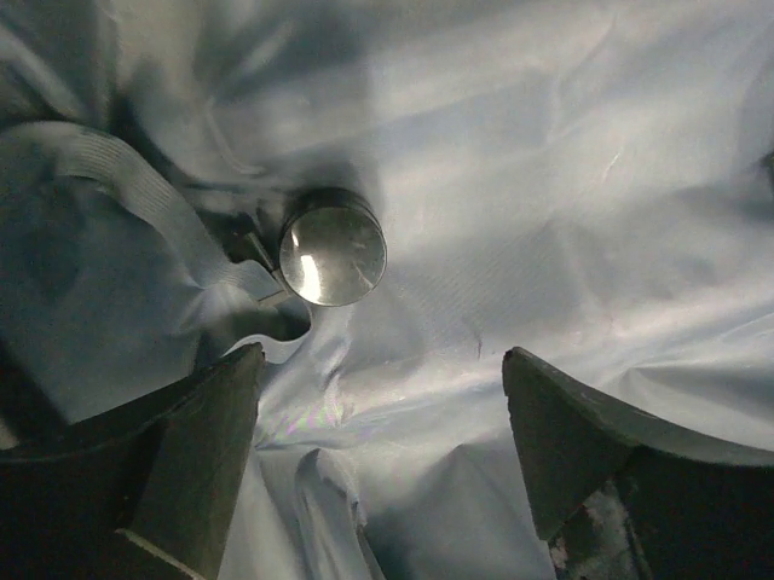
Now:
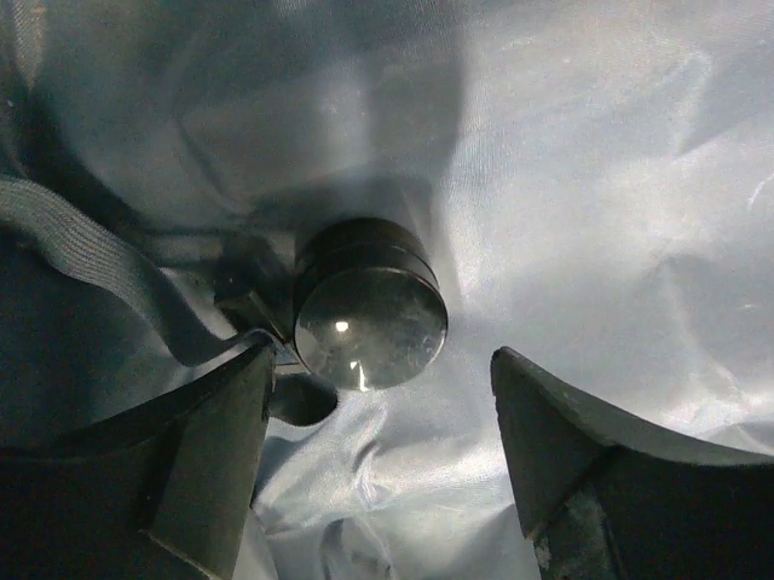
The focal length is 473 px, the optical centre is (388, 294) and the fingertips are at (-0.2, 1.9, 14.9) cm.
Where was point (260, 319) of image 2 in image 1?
[256, 254]
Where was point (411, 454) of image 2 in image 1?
[369, 376]
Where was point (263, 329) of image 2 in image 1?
[257, 261]
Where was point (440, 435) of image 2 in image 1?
[391, 360]
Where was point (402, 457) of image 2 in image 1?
[361, 378]
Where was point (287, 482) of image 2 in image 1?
[272, 399]
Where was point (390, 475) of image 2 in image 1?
[352, 393]
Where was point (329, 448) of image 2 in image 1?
[305, 369]
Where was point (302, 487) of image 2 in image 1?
[284, 403]
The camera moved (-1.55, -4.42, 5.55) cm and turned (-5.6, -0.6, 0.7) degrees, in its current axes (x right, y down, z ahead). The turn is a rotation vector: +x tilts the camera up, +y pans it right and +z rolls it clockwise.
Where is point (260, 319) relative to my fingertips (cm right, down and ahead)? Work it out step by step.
Match in image 1: (256, 254)
Lens distortion: small
Corrected for the turn = (256, 254) rotated by (5.6, 0.6, -0.7) degrees = (259, 209)
Shift in y = 209 − 319 = -110 px
Pixels from centre = 209 − 294 = -85 px
Depth = (focal length × move down − pixels from centre × move ahead) / shift = (473 × (-4.42) − (-85) × 5.55) / (-110) = (-2090.66 − (-471.75)) / (-110) = -1618.91 / (-110) = 14.7 cm
Right of the camera = (x − centre x) × depth / focal length = (260 − 388) × 14.7 / 473 = -4.0 cm
Down from the camera = (y − centre y) × depth / focal length = (319 − 294) × 14.7 / 473 = 0.8 cm
From the fingertips = (right, down, depth) − fingertips = (-4.0, 0.8, 14.7) − (-0.2, 1.9, 14.9) = (-3.8, -1.1, -0.2) cm
Would the fingertips close on that exact spot? maybe
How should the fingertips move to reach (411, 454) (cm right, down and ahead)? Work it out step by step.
Match in image 1: (369, 376)
Lens distortion: small
Corrected for the turn = (369, 376) rotated by (5.6, 0.6, -0.7) degrees = (375, 329)
Shift in y = 329 − 454 = -125 px
Pixels from centre = 329 − 294 = 35 px
Depth = (focal length × move down − pixels from centre × move ahead) / shift = (473 × (-4.42) − 35 × 5.55) / (-125) = (-2090.66 − 194.25) / (-125) = -2284.91 / (-125) = 18.3 cm
Right of the camera = (x − centre x) × depth / focal length = (411 − 388) × 18.3 / 473 = 0.9 cm
Down from the camera = (y − centre y) × depth / focal length = (454 − 294) × 18.3 / 473 = 6.2 cm
From the fingertips = (right, down, depth) − fingertips = (0.9, 6.2, 18.3) − (-0.2, 1.9, 14.9) = (1.1, 4.3, 3.4) cm
Would the fingertips close on that exact spot? no
